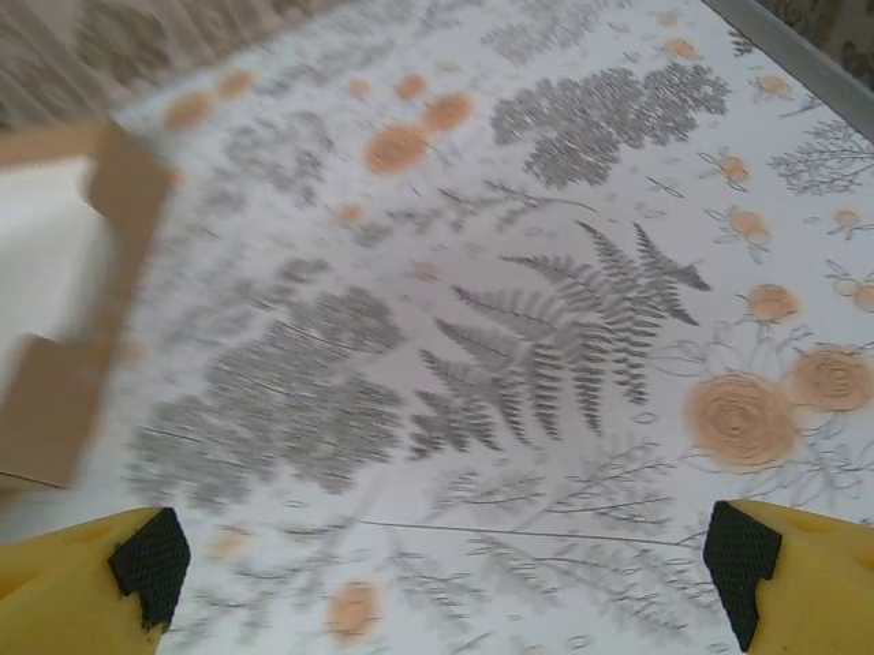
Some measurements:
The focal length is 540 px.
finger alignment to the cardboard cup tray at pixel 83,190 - left 19.5 centimeters; up 1.7 centimeters
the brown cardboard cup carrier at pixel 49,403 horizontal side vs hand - left
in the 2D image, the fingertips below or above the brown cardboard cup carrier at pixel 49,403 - below
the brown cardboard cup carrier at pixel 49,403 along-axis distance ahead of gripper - 14.9 centimeters
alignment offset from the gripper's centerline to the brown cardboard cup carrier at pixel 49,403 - left 19.1 centimeters; down 7.0 centimeters
